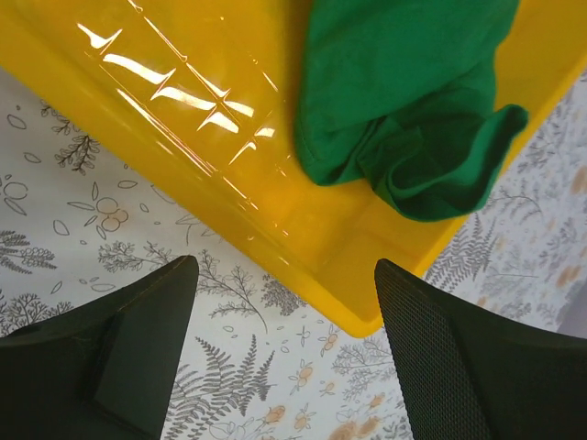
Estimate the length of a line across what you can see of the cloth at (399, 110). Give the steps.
True size ≈ 12.7 cm
Edge pixels: (298, 110), (524, 110)
Size in the image = 524 − 298 = 226 px
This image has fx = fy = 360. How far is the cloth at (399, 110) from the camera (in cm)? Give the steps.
Depth = focal length × true size ÷ size in the image = 360 × 12.7 ÷ 226 = 20.2 cm
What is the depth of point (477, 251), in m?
0.384
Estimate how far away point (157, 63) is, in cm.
16.4
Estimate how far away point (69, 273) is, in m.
0.177
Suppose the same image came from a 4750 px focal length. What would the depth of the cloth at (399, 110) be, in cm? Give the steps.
Depth = focal length × true size ÷ size in the image = 4750 × 12.7 ÷ 226 = 266.9 cm
